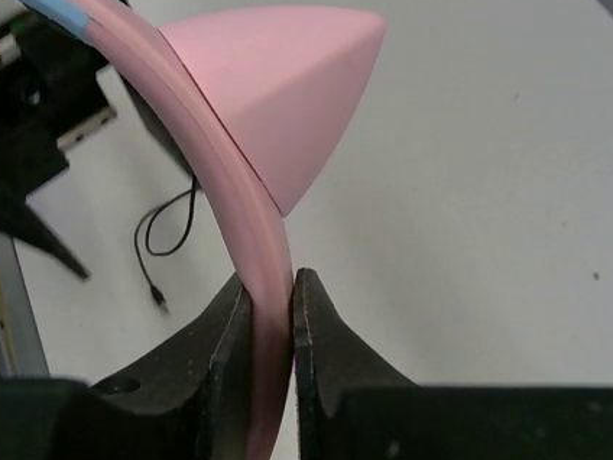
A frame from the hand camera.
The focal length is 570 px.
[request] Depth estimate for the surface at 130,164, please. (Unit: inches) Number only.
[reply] 22.6
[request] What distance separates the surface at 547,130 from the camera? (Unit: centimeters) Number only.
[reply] 58.6
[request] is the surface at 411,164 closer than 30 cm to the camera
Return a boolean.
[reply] false
